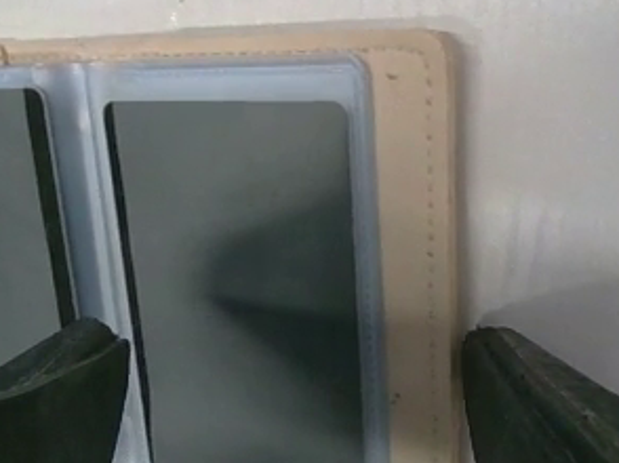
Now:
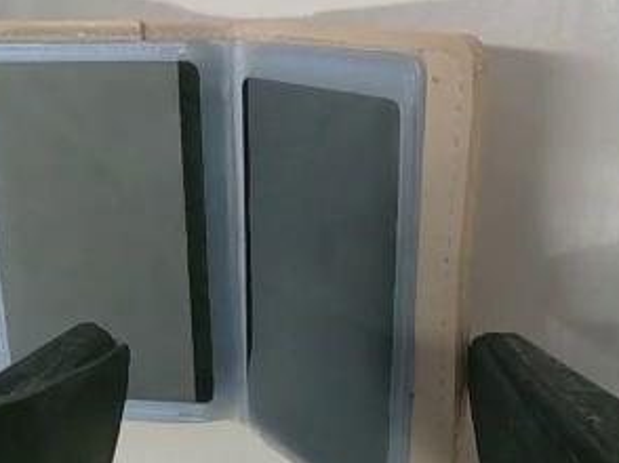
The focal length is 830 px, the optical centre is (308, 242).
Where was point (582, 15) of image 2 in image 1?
[441, 21]
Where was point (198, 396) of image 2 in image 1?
hidden
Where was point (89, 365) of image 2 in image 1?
on the gripper
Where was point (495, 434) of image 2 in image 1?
on the gripper
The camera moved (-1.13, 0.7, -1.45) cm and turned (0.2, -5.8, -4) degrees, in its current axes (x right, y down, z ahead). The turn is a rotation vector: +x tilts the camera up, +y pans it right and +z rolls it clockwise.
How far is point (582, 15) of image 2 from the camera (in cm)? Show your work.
Match in image 1: (441, 21)
Lens distortion: small
Corrected for the turn = (441, 21) rotated by (-0.2, 5.8, 4) degrees = (544, 32)
Disparity in x = 544 - 582 = -38 px
Pixels from centre = 544 - 308 = 236 px
Depth = (focal length * move right - pixels from centre * move ahead) / disparity = (830 * (-1.13) - 236 * (-1.45)) / (-38) = (-937.9 - (-342.2)) / (-38) = -595.7 / (-38) = 15.7 cm
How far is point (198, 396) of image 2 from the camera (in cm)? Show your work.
Match in image 1: hidden, so can't triangulate
Estimated depth ≈ 20.5 cm
